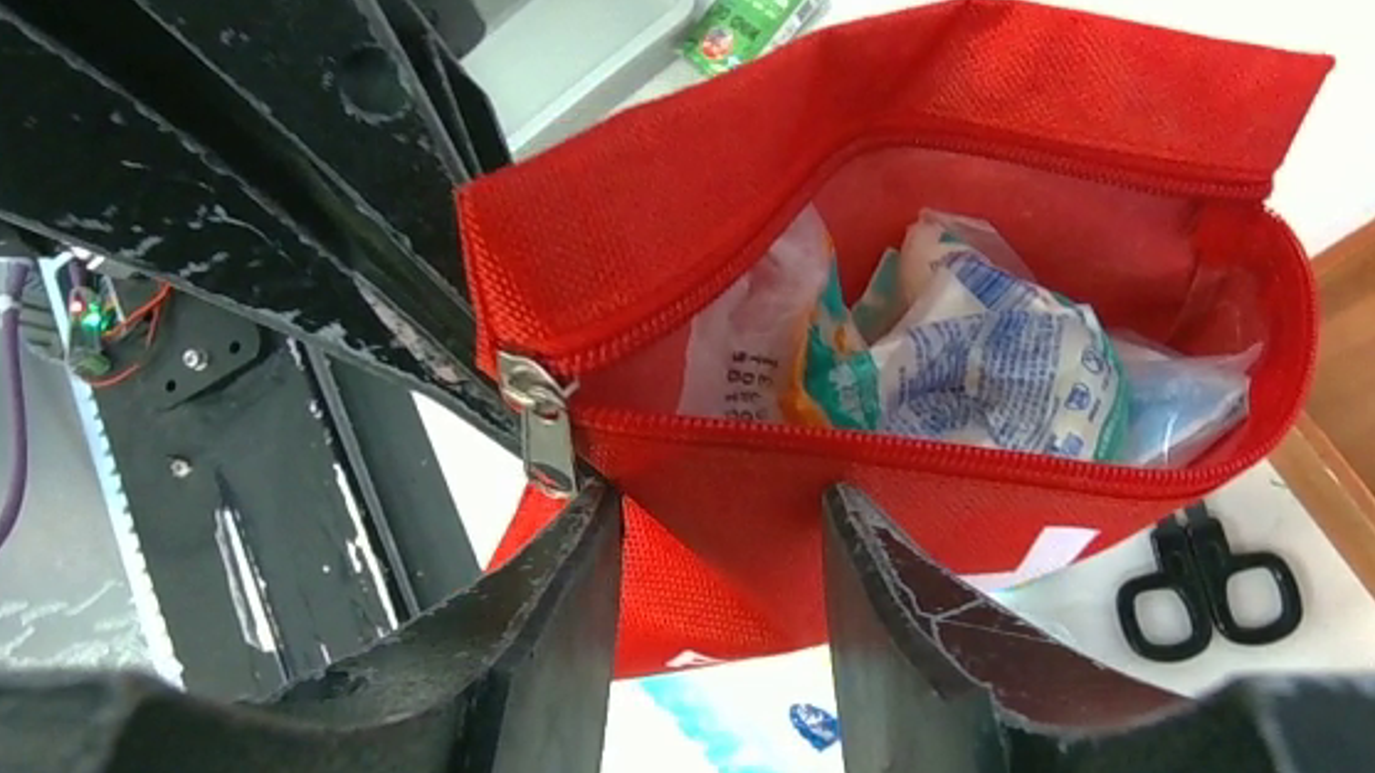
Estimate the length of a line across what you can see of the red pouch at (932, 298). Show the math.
True size ~ 9.6 cm
Edge pixels: (842, 26), (1021, 563)
Apparent size = sqrt((1021 - 842)**2 + (563 - 26)**2) = 566 px
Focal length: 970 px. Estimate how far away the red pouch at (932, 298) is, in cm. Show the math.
Distance from the camera = focal length * true size / apparent size = 970 * 9.6 / 566 = 16.5 cm
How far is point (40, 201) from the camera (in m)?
0.099
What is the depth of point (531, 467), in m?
0.139
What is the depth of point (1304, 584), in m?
0.347
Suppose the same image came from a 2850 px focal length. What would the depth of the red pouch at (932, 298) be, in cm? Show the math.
Distance from the camera = focal length * true size / apparent size = 2850 * 9.6 / 566 = 48.3 cm
